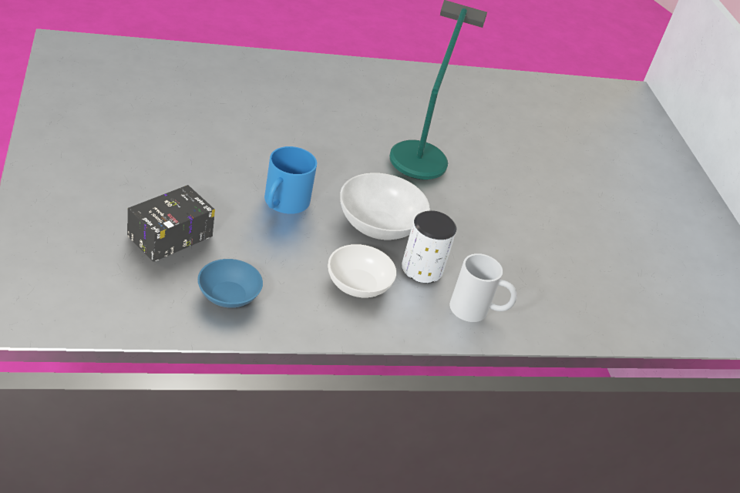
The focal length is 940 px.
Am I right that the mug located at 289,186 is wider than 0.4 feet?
Nope.

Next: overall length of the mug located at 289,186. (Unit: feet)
~0.4 feet.

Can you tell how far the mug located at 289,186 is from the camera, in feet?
~5.4 feet.

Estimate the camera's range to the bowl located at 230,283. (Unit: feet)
~5.0 feet.

